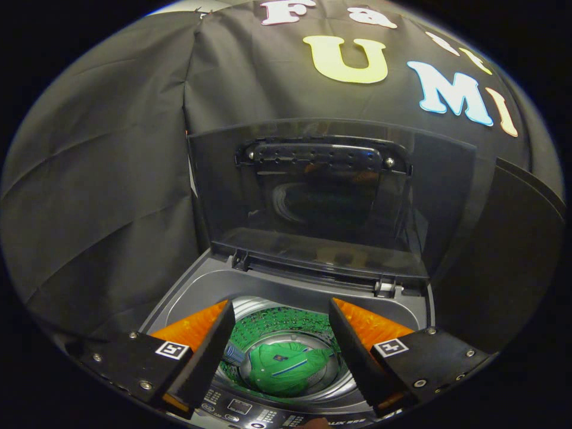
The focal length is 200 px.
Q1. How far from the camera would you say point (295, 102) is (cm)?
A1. about 56.5 cm

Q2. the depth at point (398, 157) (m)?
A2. about 0.175 m

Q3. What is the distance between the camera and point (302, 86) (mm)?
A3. about 537 mm

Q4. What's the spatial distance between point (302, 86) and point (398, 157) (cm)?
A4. about 57.4 cm

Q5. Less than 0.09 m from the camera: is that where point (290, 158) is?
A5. no

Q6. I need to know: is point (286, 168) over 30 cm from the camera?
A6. no

